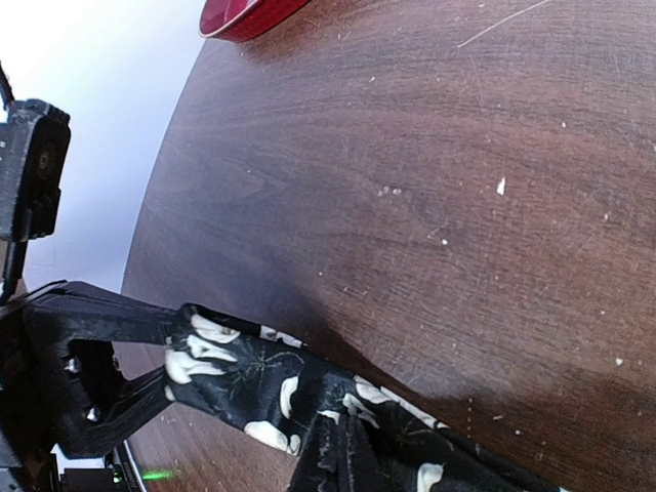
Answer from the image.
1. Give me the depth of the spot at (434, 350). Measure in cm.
Approximately 8.7 cm
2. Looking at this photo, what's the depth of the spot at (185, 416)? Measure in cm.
Approximately 17.8 cm
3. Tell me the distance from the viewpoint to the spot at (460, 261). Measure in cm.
Approximately 8.7 cm
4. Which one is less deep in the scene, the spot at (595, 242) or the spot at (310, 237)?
The spot at (595, 242)
